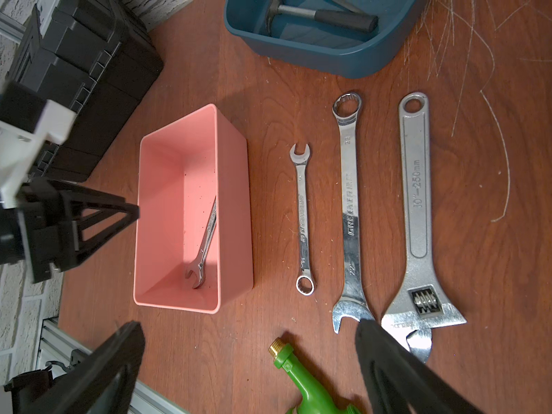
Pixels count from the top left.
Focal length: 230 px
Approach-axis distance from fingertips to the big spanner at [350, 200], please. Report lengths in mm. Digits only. 174
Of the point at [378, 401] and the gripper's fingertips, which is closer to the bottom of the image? the point at [378, 401]
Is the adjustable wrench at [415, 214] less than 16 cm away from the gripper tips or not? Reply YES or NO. NO
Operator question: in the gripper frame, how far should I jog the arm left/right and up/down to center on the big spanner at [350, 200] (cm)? right: 10.7 and down: 2.6
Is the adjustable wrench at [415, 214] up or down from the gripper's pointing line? down
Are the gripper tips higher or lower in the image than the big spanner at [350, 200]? lower
